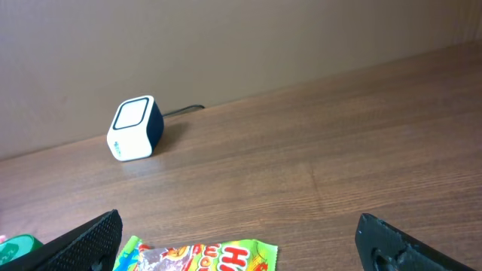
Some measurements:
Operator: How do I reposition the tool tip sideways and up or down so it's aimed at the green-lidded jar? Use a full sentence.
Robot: The offset is 0.214 m to the left and 0.127 m down.
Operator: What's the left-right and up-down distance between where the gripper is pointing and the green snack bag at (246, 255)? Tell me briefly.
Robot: Roughly 0.007 m to the right and 0.134 m down.
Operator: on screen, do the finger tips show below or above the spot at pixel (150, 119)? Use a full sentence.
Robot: In the image, the finger tips are below the spot at pixel (150, 119).
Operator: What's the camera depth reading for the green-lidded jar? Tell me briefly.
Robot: Roughly 0.240 m.
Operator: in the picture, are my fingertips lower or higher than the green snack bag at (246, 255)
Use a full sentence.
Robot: In the picture, the fingertips appear higher than the green snack bag at (246, 255).
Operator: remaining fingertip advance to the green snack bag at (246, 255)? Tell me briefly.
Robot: 0.095 m or so.
